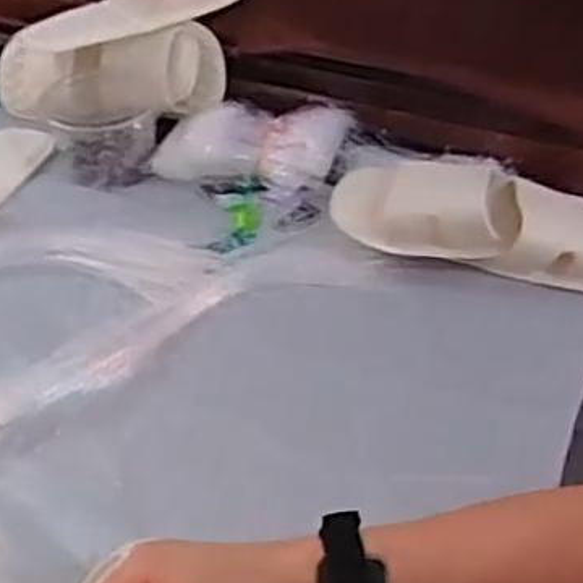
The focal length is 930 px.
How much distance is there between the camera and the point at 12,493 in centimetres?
64.8

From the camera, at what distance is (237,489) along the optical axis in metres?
0.652

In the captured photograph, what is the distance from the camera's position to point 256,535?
647mm

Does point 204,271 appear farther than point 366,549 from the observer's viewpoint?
Yes

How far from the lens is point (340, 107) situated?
95.4cm

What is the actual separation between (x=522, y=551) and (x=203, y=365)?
33.3 cm

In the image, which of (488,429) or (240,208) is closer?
(488,429)

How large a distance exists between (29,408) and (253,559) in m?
0.268

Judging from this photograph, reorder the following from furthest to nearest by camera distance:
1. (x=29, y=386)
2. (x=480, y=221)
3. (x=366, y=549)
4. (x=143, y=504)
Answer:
(x=480, y=221)
(x=29, y=386)
(x=143, y=504)
(x=366, y=549)

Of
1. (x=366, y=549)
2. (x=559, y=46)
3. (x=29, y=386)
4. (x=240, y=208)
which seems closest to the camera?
(x=366, y=549)

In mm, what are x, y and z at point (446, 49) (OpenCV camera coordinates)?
(181, -282, 1097)

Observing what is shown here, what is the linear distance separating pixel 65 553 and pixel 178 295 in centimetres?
25.4

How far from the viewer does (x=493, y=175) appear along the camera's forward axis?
82.6 cm

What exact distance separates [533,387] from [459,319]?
98 mm

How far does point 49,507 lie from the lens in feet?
2.097

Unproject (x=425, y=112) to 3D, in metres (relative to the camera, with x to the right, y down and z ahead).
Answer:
(0.133, -0.177, 0.927)

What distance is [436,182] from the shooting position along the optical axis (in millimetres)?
829

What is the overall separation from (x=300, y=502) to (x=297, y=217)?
31.7 cm

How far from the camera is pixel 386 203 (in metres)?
0.804

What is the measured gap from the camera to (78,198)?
904mm

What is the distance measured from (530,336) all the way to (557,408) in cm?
9.4

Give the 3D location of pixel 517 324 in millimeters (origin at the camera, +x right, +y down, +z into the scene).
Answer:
(192, 28, 780)

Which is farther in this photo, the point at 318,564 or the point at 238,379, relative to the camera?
the point at 238,379
